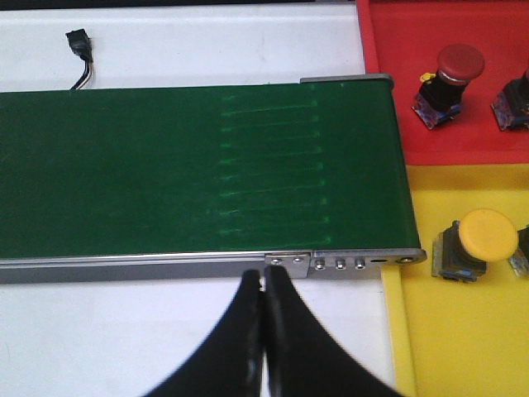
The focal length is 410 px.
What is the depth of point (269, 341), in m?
0.092
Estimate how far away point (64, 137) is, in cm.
33.3
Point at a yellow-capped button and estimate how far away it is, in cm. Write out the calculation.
Location: (488, 233)
Opposite edges: (488, 208), (488, 261)
Apparent size = 261 - 208 = 53 px
Real size: about 3.7 cm
Depth = focal length * real size / apparent size = 410 * 3.7 / 53 = 28.6 cm
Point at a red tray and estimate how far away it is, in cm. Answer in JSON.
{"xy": [405, 33], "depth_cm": 46.0}
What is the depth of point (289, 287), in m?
0.100
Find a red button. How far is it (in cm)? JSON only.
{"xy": [459, 61], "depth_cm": 34.2}
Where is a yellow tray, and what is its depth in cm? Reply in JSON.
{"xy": [459, 334], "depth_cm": 32.3}
